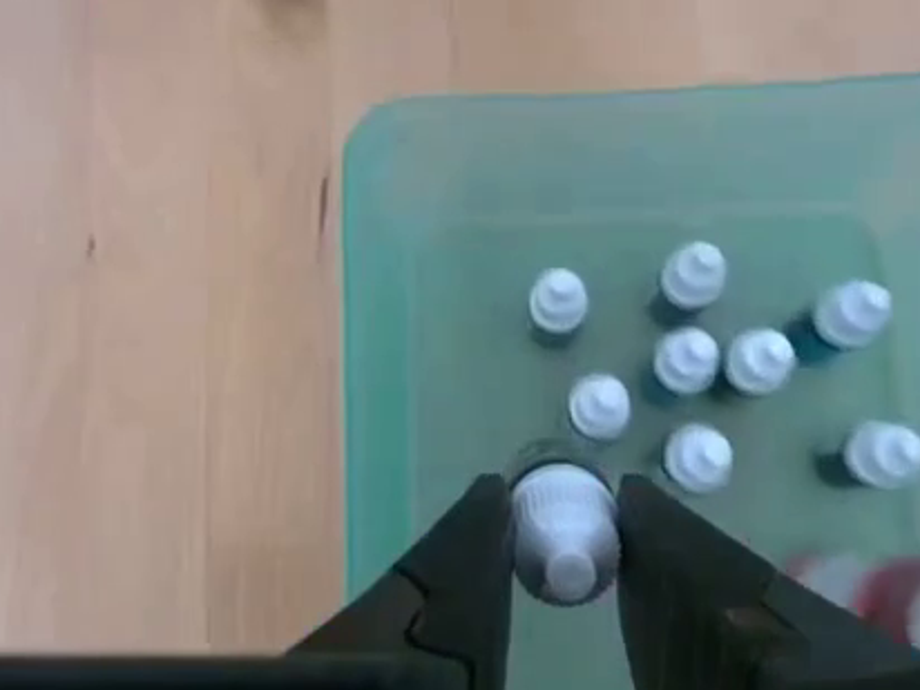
1. the small white-capped bottle near column 695, row 447 how wide
1.9 cm.
2. In this picture, how far from the camera is the white cap near column 561, row 501?
10.1 cm.
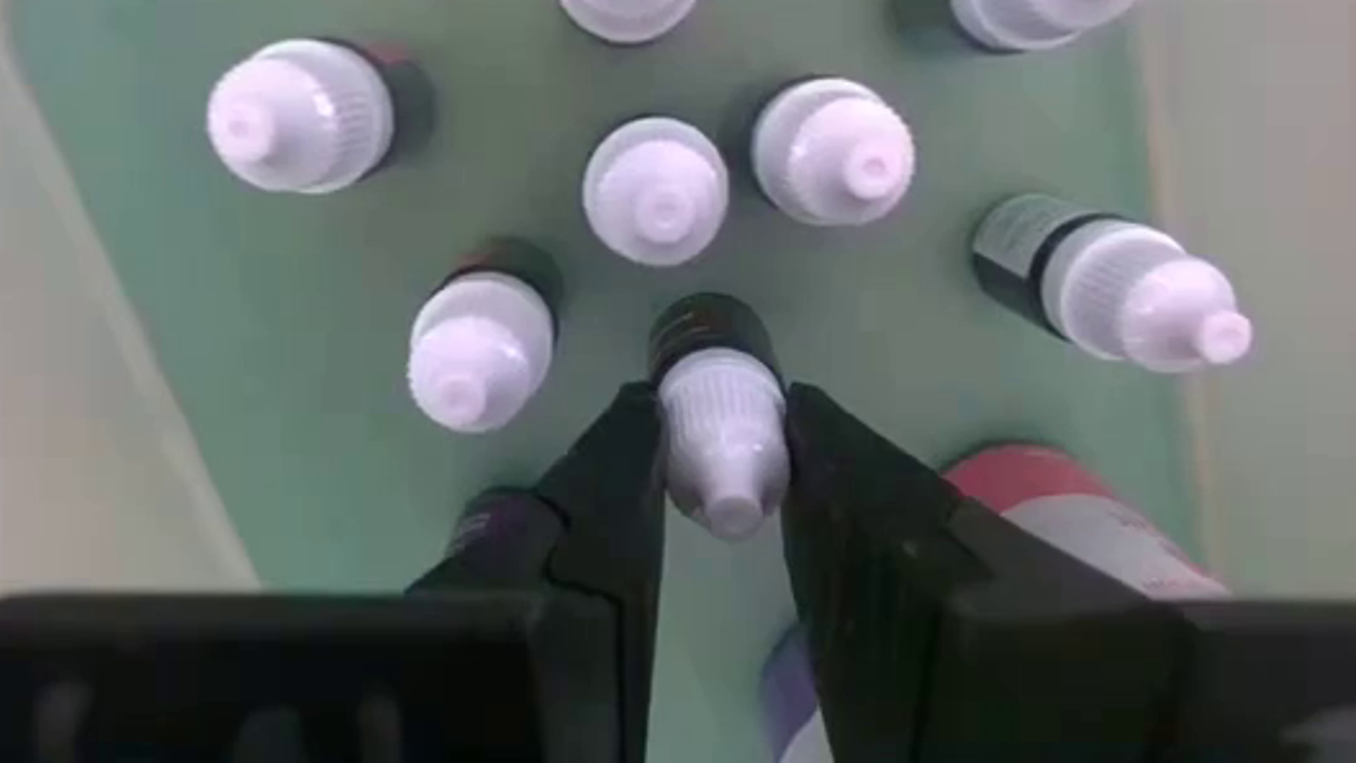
3. the small white cap near column 299, row 116 how wide
2.1 cm.
4. In this picture, how far from the camera is the small white cap near column 299, row 116?
9.2 cm.
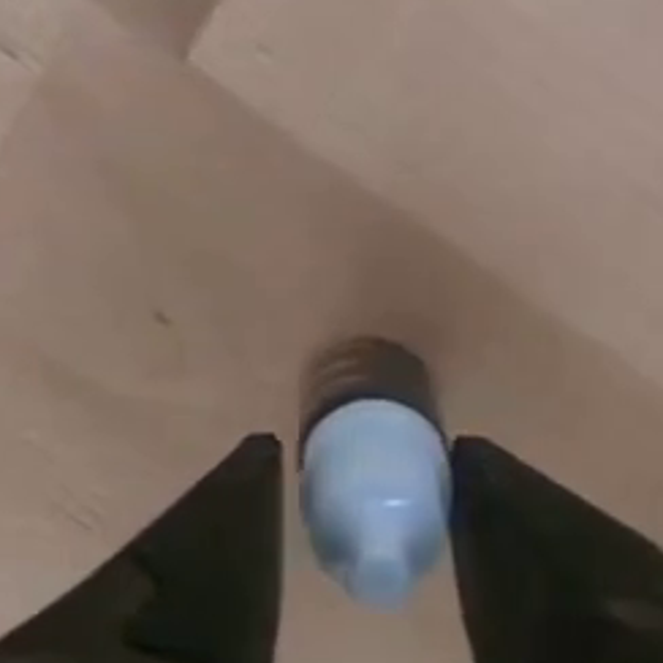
5. In this picture, how far from the camera is the small white-capped bottle?
10.1 cm.
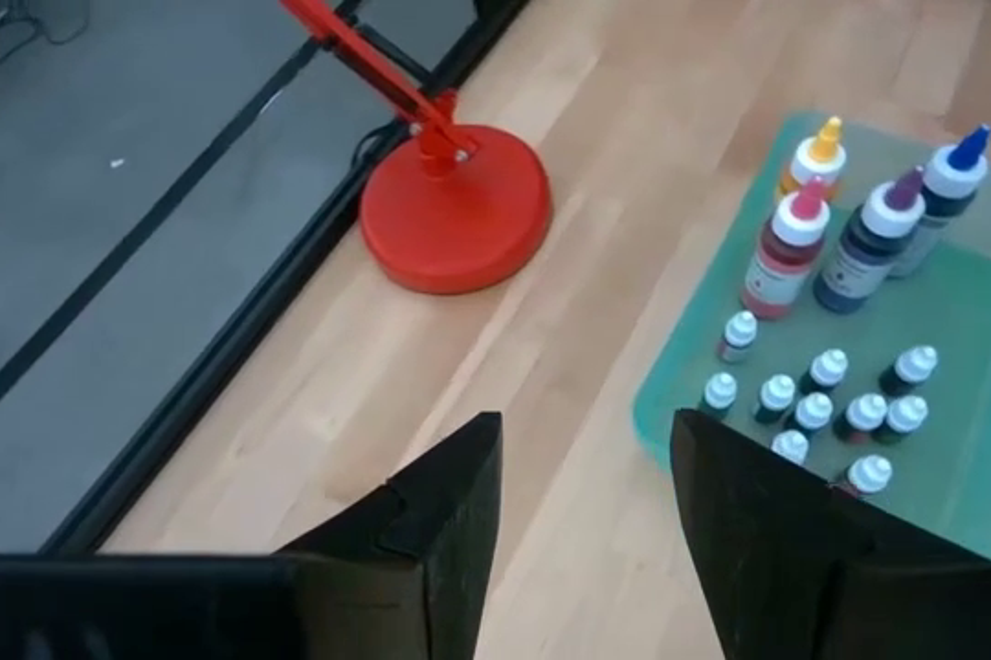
6. In this picture, how far from the camera is the food coloring bottle near column 878, row 231?
32.6 cm.
